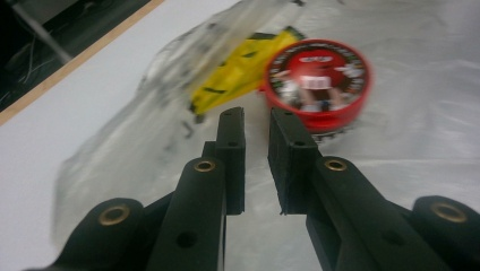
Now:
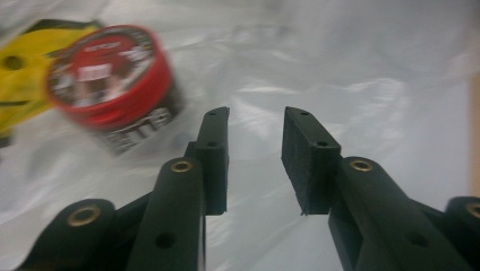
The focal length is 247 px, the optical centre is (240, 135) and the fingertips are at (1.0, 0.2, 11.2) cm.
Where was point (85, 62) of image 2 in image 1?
[303, 72]
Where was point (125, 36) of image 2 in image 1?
[333, 52]
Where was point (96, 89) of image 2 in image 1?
[321, 98]
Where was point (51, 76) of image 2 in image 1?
[272, 79]
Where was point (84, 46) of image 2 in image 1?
[297, 56]
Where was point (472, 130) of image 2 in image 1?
out of view
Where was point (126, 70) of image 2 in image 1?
[345, 85]
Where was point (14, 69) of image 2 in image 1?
[222, 65]
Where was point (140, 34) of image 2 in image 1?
[348, 52]
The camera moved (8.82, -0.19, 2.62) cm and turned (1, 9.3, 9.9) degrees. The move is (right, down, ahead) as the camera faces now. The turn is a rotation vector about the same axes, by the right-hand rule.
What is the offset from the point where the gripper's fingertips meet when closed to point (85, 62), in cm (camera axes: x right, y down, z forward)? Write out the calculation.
Match in image 1: (303, 72)
Lens distortion: small
Corrected for the turn = (303, 72) rotated by (-1, -9.3, -9.9) degrees = (251, 72)
Disparity in x = 251 - 85 = 166 px
Pixels from centre = 251 - 240 = 11 px
Depth = (focal length * move right - pixels from centre * move ahead) / disparity = (247 * 8.82 - 11 * 2.62) / 166 = (2178.54 - 28.82) / 166 = 2149.72 / 166 = 13.0 cm
Right of the camera = (x - centre x) * depth / focal length = (85 - 240) * 13.0 / 247 = -8.2 cm
Down from the camera = (y - centre y) * depth / focal length = (62 - 135) * 13.0 / 247 = -3.8 cm
From the fingertips = (right, down, depth) - fingertips = (-8.2, -3.8, 13.0) - (1.0, 0.2, 11.2) = (-9.2, -4.0, 1.8) cm
Between the fingers? no
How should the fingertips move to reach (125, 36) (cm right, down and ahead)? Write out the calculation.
Match in image 1: (333, 52)
Lens distortion: small
Corrected for the turn = (333, 52) rotated by (-1, -9.3, -9.9) degrees = (275, 49)
Disparity in x = 275 - 125 = 150 px
Pixels from centre = 275 - 240 = 35 px
Depth = (focal length * move right - pixels from centre * move ahead) / disparity = (247 * 8.82 - 35 * 2.62) / 150 = (2178.54 - 91.7) / 150 = 2086.84 / 150 = 13.9 cm
Right of the camera = (x - centre x) * depth / focal length = (125 - 240) * 13.9 / 247 = -6.5 cm
Down from the camera = (y - centre y) * depth / focal length = (36 - 135) * 13.9 / 247 = -5.6 cm
From the fingertips = (right, down, depth) - fingertips = (-6.5, -5.6, 13.9) - (1.0, 0.2, 11.2) = (-7.5, -5.8, 2.7) cm
Between the fingers? no
